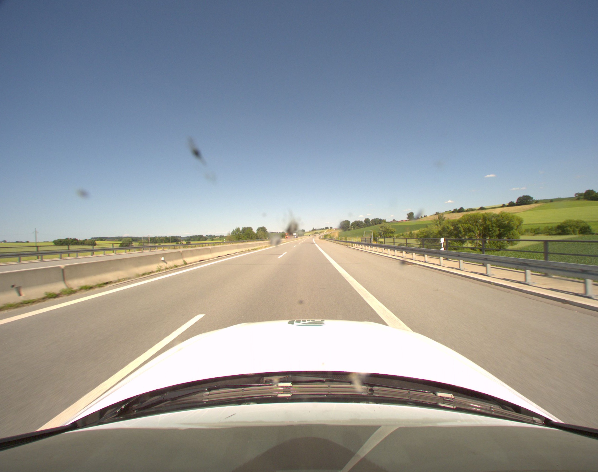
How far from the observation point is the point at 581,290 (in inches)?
200

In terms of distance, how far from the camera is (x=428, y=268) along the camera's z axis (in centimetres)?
1005

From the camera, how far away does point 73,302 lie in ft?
18.1

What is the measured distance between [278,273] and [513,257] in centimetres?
782

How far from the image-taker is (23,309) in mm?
5017

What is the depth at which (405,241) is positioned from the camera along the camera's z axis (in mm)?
16739

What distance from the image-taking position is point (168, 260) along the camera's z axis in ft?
37.2

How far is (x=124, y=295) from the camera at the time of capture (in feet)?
20.2

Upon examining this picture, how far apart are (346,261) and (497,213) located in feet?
286

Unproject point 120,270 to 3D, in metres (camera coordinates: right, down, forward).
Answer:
(-6.83, 1.32, 8.36)

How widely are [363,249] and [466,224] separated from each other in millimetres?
74354

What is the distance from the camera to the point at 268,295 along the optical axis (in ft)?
19.3

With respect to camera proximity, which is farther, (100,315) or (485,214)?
(485,214)

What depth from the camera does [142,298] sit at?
5.75m

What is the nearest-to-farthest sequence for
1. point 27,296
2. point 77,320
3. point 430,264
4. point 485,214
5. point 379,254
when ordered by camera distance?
point 77,320 < point 27,296 < point 430,264 < point 379,254 < point 485,214

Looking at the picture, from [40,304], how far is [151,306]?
3010mm

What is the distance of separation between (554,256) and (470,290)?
10.2ft

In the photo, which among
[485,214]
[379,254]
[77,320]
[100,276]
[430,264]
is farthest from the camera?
[485,214]

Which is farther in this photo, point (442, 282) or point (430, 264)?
point (430, 264)

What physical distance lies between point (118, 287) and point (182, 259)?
5477mm

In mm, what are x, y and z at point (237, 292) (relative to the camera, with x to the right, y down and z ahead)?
(-1819, 1585, 6239)

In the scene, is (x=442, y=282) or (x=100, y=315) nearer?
(x=100, y=315)

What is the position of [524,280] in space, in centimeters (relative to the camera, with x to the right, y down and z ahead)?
(625, 128, 632)
